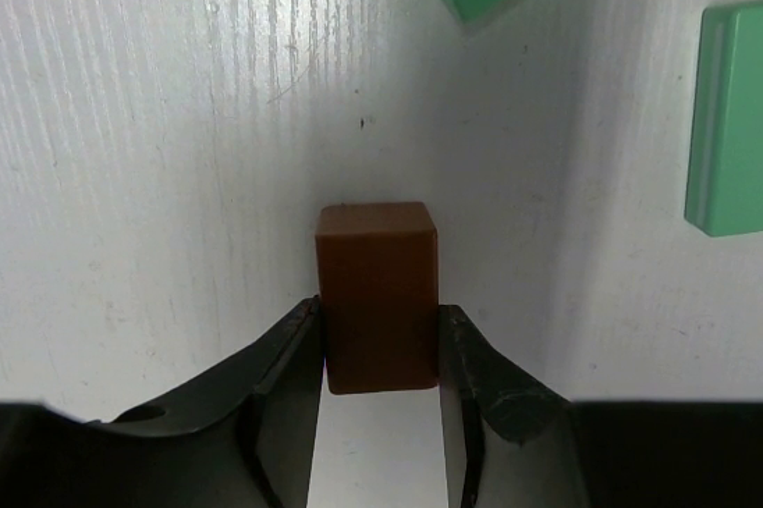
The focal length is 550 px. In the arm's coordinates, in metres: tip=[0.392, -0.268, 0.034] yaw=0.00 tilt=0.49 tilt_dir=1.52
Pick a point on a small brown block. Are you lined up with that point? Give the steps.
Small brown block: at (376, 249)
Where the gripper would land: (382, 315)
Gap right in the picture ~ -0.001 m
Gap up in the picture ~ 0.022 m
Picture right, in the arm's axes = (cos(yaw), sin(yaw)) = (cos(0.00), sin(0.00)) = (1.000, 0.000)
Picture up, in the arm's axes = (-sin(yaw), cos(yaw)) = (0.000, 1.000)
Move = gap right * picture right + gap up * picture up = -0.001 * (1.000, 0.000) + 0.022 * (0.000, 1.000) = (-0.001, 0.022) m
Target = tip + move = (0.392, -0.268) + (-0.001, 0.022) = (0.391, -0.246) m
Distance to move = sqrt((-0.001)**2 + 0.022**2) = 0.022 m
Lined up (within 0.02 m)? 0.022 >= 0.02, so no
